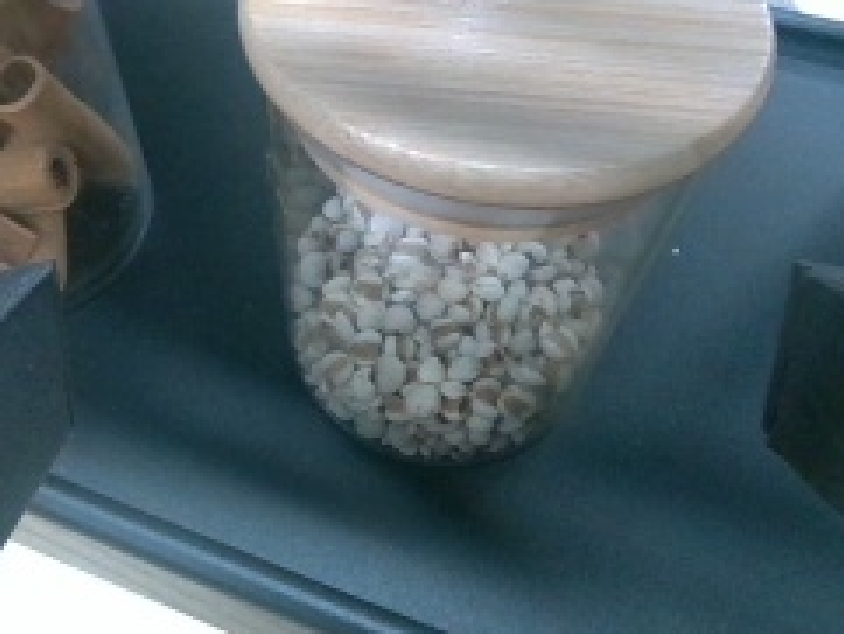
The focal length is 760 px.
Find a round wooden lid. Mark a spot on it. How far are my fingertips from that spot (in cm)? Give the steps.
Where the fingertips would meet: pixel (409, 282), depth ~ 11.2 cm
Round wooden lid: pixel (506, 29), depth ~ 9.3 cm
Ahead = object depth - fingertip depth = 9.3 - 11.2 = -1.9 cm
Right of the fingertips ~ 1.0 cm
Down from the fingertips ~ -3.2 cm
Distance = sqrt(ahead**2 + right**2 + down**2) = sqrt((-1.9)**2 + 1.0**2 + (-3.2)**2) = 3.9 cm
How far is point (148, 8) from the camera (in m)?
0.234
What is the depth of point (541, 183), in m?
0.080
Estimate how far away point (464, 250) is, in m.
0.099
